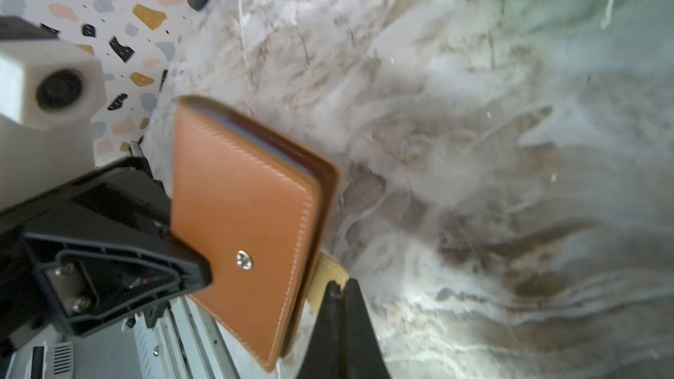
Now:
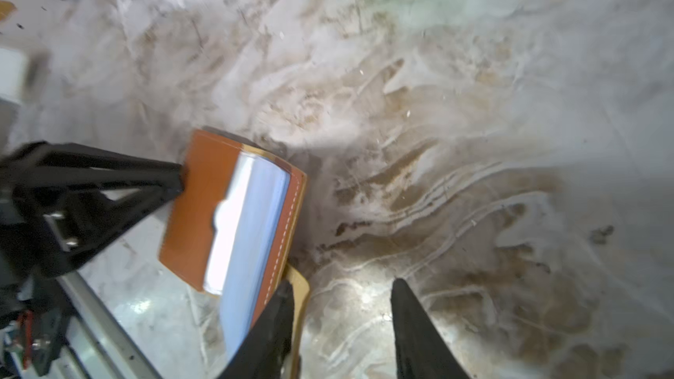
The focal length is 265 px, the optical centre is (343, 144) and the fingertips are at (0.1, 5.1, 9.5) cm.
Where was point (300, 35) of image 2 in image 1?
[414, 63]
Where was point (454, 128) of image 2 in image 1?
[629, 212]
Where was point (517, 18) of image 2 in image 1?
out of view
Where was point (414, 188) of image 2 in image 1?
[553, 276]
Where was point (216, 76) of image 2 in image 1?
[319, 95]
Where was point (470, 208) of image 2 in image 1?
[649, 331]
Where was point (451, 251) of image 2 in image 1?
[608, 378]
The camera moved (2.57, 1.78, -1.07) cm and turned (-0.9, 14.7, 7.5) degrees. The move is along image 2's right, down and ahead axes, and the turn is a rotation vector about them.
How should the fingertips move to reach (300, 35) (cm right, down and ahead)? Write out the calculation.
In image 1: (414, 63)
Lens distortion: small
Corrected for the turn = (414, 63) rotated by (0.9, -14.7, -7.5) degrees = (334, 57)
Parallax in x = 334 - 300 = 34 px
Pixels from centre = 334 - 343 = -9 px
Depth = (focal length * move right - pixels from centre * move ahead) / parallax = (265 * 2.57 - (-9) * (-1.07)) / 34 = (681.05 - 9.63) / 34 = 671.42 / 34 = 19.7 cm
Right of the camera ~ -3.1 cm
Down from the camera ~ -7.5 cm
From the fingertips = (right, down, depth) - fingertips = (-3.1, -7.5, 19.7) - (0.1, 5.1, 9.5) = (-3.2, -12.6, 10.2) cm
Between the fingers? no
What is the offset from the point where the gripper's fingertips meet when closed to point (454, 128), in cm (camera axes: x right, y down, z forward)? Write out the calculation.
In image 1: (629, 212)
Lens distortion: small
Corrected for the turn = (629, 212) rotated by (0.9, -14.7, -7.5) degrees = (516, 168)
Parallax in x = 516 - 454 = 62 px
Pixels from centre = 516 - 343 = 173 px
Depth = (focal length * move right - pixels from centre * move ahead) / parallax = (265 * 2.57 - 173 * (-1.07)) / 62 = (681.05 - (-185.11)) / 62 = 866.16 / 62 = 14.0 cm
Right of the camera = (x - centre x) * depth / focal length = (454 - 343) * 14.0 / 265 = 5.9 cm
Down from the camera = (y - centre y) * depth / focal length = (128 - 144) * 14.0 / 265 = -0.8 cm
From the fingertips = (right, down, depth) - fingertips = (5.9, -0.8, 14.0) - (0.1, 5.1, 9.5) = (5.8, -5.9, 4.5) cm
Between the fingers? no
